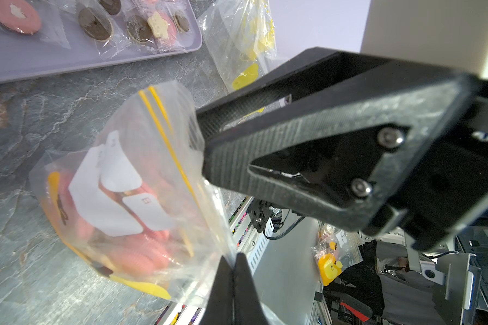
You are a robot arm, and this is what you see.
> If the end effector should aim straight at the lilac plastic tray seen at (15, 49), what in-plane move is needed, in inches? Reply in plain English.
Move 7.6 inches to the left and 3.8 inches up to align with the lilac plastic tray seen at (15, 49).
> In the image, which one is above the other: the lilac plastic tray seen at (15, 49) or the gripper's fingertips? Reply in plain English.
In the image, the lilac plastic tray seen at (15, 49) is above the gripper's fingertips.
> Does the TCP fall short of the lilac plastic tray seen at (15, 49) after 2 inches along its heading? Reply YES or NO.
YES.
